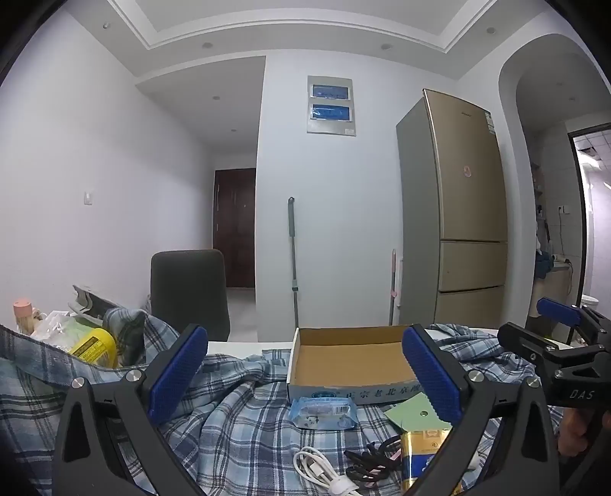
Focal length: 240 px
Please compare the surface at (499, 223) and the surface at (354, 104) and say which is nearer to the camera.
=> the surface at (499, 223)
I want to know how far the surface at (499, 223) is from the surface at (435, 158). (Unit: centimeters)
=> about 54 centimeters
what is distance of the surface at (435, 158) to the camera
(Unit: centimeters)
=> about 97 centimeters
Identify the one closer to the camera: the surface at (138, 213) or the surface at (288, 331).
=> the surface at (288, 331)
